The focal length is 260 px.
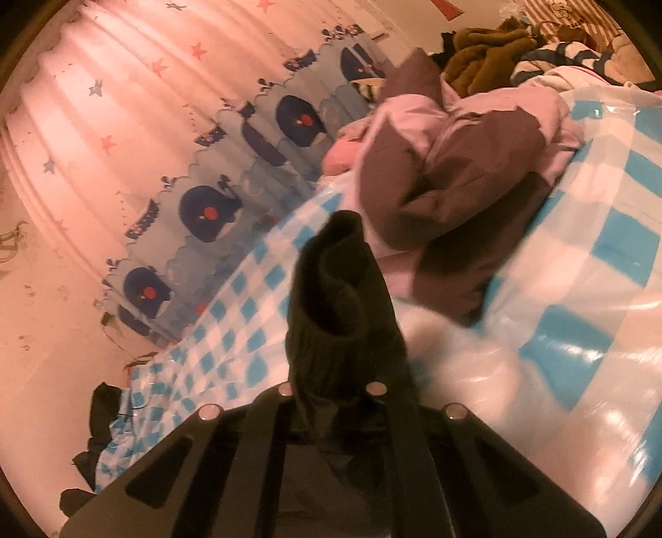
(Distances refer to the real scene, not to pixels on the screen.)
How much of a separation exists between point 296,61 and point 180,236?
817mm

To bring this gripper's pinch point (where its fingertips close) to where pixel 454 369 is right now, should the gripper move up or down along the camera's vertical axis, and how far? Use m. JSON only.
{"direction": "down", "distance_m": 0.026}

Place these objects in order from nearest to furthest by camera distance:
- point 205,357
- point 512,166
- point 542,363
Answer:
point 542,363, point 512,166, point 205,357

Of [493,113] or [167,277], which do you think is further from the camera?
[167,277]

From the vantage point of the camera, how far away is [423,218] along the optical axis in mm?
158

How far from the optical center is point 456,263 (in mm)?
201

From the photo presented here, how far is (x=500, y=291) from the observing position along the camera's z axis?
0.16 meters

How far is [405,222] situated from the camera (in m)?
0.17

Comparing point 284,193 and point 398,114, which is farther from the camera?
point 284,193

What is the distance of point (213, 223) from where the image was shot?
2.858 ft

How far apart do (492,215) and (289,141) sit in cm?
80.8

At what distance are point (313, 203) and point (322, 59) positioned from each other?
0.71 metres

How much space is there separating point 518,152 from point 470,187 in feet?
0.24

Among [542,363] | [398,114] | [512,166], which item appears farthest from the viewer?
[398,114]

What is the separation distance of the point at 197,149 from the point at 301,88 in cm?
45.2

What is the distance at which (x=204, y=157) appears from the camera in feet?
2.51

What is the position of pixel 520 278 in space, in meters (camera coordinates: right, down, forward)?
(0.135, 0.000, 0.147)

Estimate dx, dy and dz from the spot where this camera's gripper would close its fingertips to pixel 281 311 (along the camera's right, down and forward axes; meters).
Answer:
(-0.101, 0.029, 0.374)

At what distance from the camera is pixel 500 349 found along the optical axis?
13.0cm

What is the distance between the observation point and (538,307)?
121mm

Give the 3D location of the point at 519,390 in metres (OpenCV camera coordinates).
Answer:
(0.104, 0.062, 0.103)

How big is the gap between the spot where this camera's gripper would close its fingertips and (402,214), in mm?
98

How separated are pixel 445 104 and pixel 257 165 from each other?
0.74 meters

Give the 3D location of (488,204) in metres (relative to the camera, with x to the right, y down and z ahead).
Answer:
(0.118, -0.056, 0.161)

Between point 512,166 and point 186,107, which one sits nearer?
point 512,166

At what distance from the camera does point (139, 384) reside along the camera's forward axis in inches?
27.71

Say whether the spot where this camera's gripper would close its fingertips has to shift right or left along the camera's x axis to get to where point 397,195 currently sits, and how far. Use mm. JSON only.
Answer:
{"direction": "right", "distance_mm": 44}
